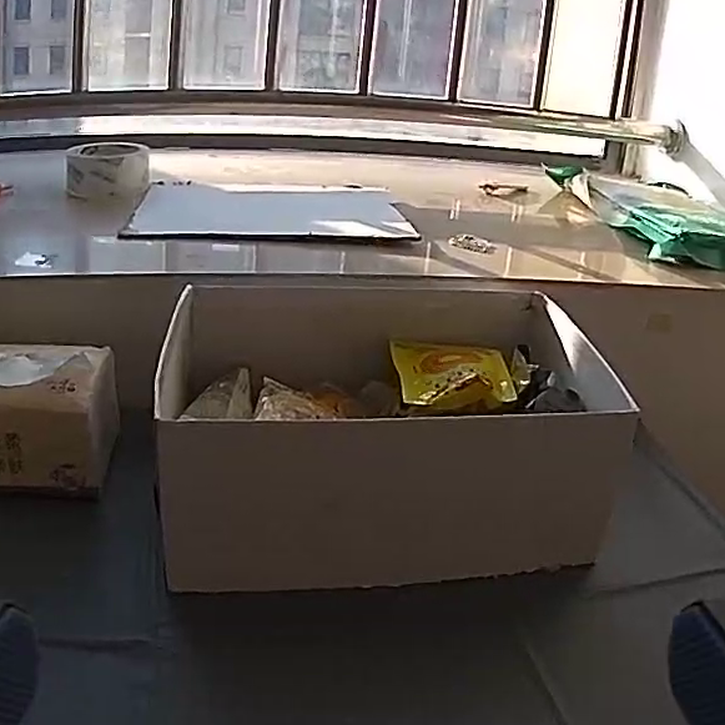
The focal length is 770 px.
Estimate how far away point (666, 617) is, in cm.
45.3
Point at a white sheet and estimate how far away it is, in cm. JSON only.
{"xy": [271, 214], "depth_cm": 75.4}
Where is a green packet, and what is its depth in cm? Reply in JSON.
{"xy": [686, 226], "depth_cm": 77.5}
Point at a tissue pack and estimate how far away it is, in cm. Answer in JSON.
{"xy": [19, 419], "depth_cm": 47.9}
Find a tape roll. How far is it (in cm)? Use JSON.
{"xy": [106, 170], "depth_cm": 79.4}
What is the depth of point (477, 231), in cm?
77.8
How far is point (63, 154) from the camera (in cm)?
99.7
